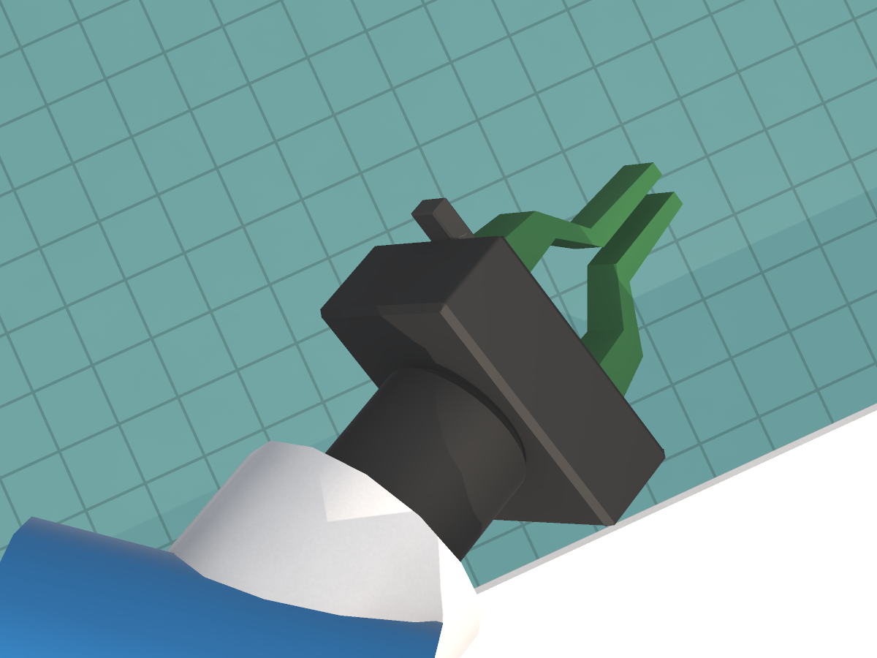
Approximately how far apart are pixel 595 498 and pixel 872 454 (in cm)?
21.0

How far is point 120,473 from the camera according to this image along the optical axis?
155.3cm

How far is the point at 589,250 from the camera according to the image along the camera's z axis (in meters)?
1.56

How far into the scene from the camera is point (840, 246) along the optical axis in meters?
1.56

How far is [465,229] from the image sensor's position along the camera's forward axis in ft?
2.25

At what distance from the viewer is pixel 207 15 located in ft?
5.18

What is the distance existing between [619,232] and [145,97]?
0.88 meters

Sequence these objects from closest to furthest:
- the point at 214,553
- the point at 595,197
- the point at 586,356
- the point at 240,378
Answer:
the point at 214,553 → the point at 586,356 → the point at 595,197 → the point at 240,378

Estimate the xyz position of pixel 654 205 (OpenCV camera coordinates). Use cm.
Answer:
(5.7, -3.2, 72.6)

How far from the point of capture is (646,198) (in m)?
0.73

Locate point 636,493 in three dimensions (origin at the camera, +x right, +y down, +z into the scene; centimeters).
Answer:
(4.9, 4.1, 68.8)

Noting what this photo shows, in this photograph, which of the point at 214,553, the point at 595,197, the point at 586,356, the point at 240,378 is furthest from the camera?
the point at 240,378

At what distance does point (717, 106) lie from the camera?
5.159ft

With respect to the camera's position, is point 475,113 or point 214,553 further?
point 475,113

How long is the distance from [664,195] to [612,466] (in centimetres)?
8.3

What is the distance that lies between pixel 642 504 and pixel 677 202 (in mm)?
837

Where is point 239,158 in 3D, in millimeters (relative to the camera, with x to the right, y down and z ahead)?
(-113, -97, 1570)

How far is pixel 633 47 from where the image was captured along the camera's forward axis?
1.58 metres

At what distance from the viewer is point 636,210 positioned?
2.395 ft

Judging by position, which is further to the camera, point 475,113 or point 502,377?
point 475,113

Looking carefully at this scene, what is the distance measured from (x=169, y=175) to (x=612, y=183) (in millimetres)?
868

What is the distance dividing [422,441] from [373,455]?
12 mm
